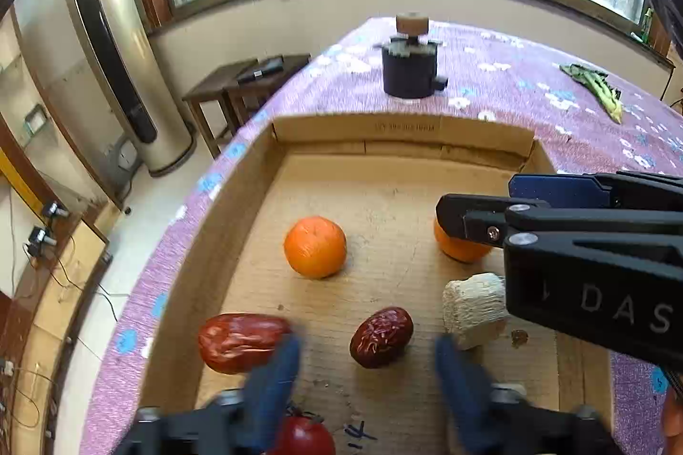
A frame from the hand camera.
- farther from camera (the shallow cardboard box vs the red apple-like fruit): the shallow cardboard box
- camera range to the wrinkled red date at <382, 337>: 12 centimeters
- the wrinkled red date at <382, 337> grip opening: 3 centimeters
- the shallow cardboard box at <406, 131> to the wrinkled red date at <382, 337> straight line: 15 centimeters
- the larger red date at <241, 341> camera distance: 12 centimeters
